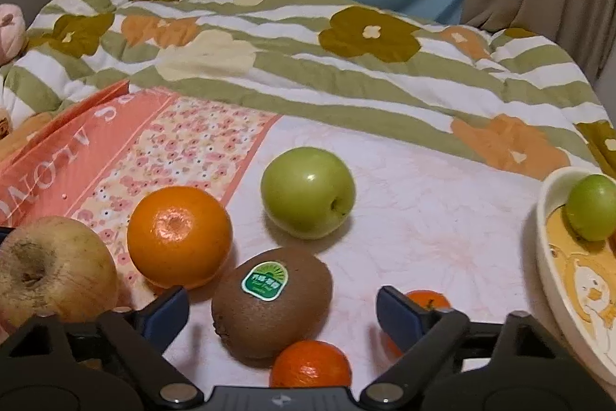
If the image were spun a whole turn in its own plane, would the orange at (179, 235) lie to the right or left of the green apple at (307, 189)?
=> Left.
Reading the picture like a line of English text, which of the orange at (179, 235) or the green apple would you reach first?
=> The orange.
